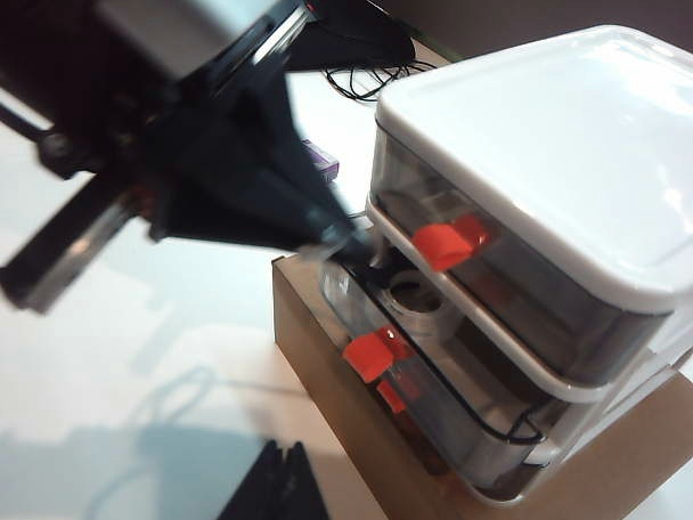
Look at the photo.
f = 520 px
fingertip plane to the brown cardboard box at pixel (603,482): 0.10 m
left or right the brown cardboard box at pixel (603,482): right
